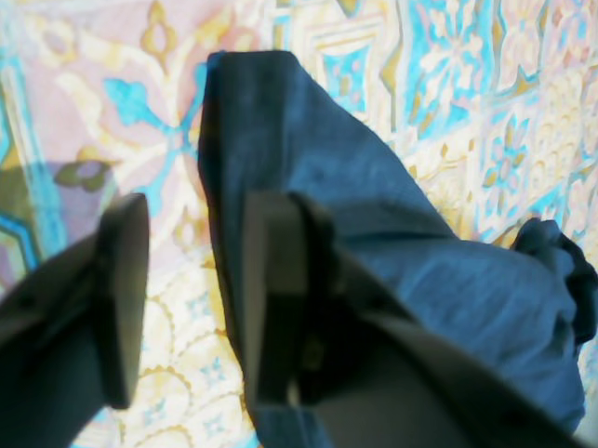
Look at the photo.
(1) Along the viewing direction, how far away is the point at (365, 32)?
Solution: The depth is 223 mm.
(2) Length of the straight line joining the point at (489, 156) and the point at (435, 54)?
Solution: I'd say 101 mm.
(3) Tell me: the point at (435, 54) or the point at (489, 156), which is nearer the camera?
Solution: The point at (435, 54) is in front.
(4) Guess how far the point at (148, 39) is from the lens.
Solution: The point at (148, 39) sits about 146 mm away.
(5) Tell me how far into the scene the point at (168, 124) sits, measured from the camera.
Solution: It's roughly 155 mm from the lens.
